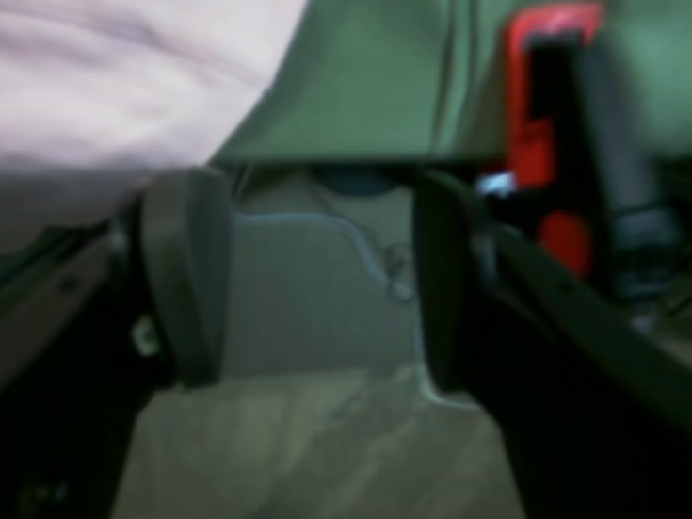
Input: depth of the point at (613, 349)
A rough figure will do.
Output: 0.07 m
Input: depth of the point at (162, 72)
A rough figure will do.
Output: 0.14 m
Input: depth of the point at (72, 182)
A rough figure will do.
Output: 0.15 m
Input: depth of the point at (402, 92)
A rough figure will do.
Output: 0.17 m
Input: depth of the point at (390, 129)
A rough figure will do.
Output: 0.17 m
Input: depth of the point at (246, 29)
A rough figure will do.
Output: 0.15 m
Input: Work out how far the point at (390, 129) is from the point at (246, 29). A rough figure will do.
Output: 0.05 m
